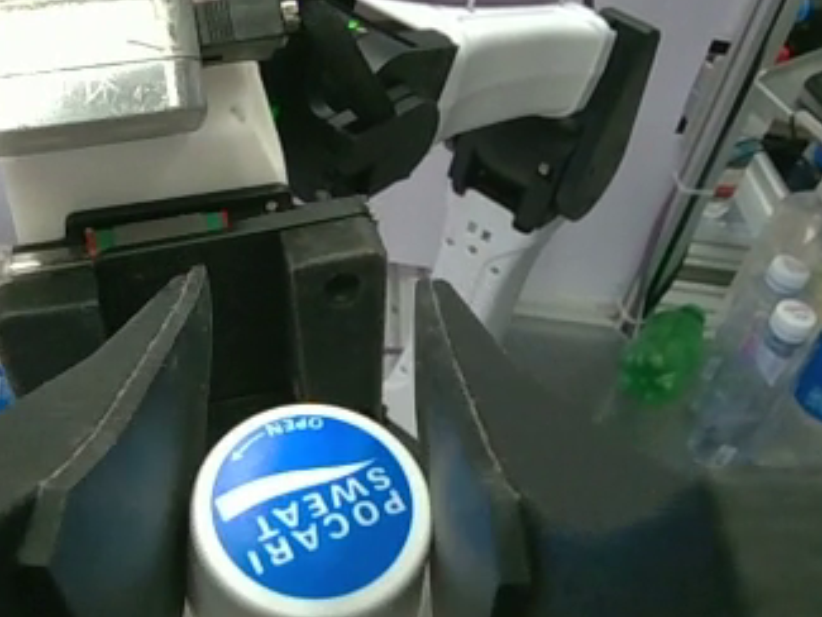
<question>Hey, how wide's the blue label at column 312, row 491?</question>
<answer>2.4 centimetres.</answer>
<question>How far does the bottle at column 818, row 413 lie from the point of view of this shot?
A) 82.9 centimetres
B) 39.9 centimetres</question>
<answer>A</answer>
<question>Quick one: depth of the blue label at column 312, row 491?
A) 6.6 centimetres
B) 2.0 centimetres
C) 11.9 centimetres
D) 3.7 centimetres</question>
<answer>C</answer>
